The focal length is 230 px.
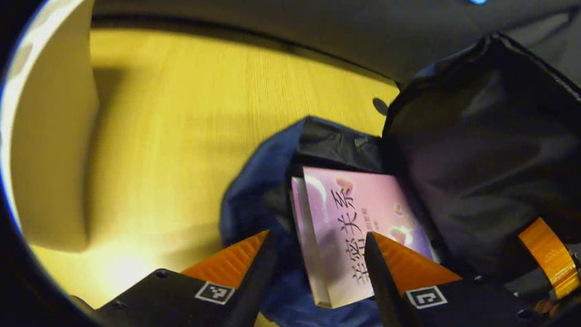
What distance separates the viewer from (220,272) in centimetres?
8.7

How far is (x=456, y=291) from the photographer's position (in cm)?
5.1

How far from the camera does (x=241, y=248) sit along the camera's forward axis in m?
0.12

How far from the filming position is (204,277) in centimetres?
8.0

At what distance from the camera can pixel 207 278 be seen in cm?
8.0
